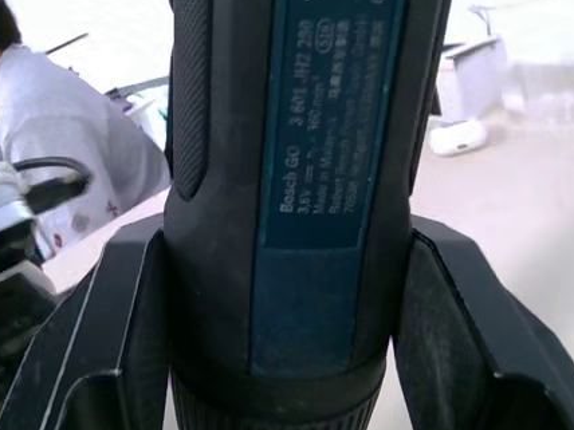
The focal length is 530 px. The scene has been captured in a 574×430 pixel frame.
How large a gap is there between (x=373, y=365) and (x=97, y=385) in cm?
4.3

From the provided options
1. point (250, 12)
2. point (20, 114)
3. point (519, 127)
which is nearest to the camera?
point (250, 12)

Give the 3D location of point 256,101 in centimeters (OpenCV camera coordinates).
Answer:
(-0.4, -1.4, 6.3)

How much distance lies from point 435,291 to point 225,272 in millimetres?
28

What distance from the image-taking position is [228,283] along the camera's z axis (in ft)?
0.244

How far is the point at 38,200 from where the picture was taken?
209mm

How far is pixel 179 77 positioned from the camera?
0.067 metres

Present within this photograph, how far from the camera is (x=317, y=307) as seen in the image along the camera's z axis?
7.6cm

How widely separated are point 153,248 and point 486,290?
0.046 m

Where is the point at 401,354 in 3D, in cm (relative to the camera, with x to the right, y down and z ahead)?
(1.7, 2.1, 8.2)

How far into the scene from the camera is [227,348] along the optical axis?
0.259ft

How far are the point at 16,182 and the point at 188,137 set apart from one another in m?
0.152

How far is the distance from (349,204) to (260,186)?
1.2cm

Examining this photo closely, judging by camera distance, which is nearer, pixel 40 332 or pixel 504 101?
pixel 40 332

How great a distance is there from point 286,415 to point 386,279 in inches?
1.01

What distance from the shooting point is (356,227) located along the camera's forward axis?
72mm

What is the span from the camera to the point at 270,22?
60 millimetres

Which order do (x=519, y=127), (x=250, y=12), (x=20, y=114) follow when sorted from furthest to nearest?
(x=20, y=114)
(x=519, y=127)
(x=250, y=12)

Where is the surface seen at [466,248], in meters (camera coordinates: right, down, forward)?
(0.025, 0.005, 0.075)

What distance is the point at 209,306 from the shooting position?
0.077 meters

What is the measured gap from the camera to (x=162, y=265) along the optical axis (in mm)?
79

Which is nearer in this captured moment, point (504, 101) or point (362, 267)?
point (362, 267)
